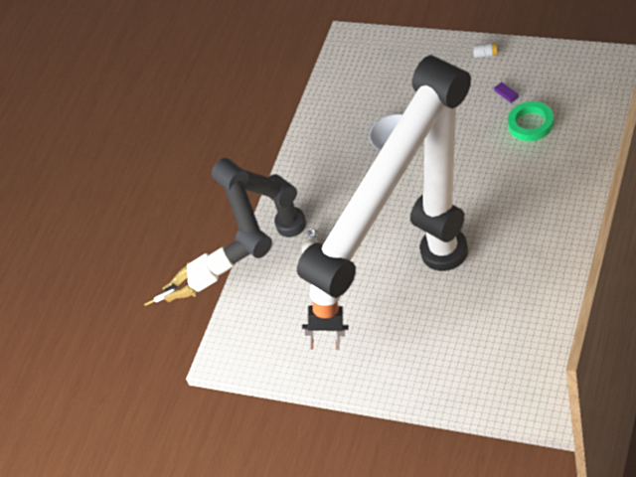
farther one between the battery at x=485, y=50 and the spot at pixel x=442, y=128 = battery at x=485, y=50
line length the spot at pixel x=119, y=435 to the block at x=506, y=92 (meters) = 1.5
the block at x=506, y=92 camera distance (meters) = 3.7
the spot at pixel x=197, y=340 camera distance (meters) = 4.3
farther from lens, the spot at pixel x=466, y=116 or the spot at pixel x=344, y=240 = spot at pixel x=466, y=116
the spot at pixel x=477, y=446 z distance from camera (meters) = 3.9
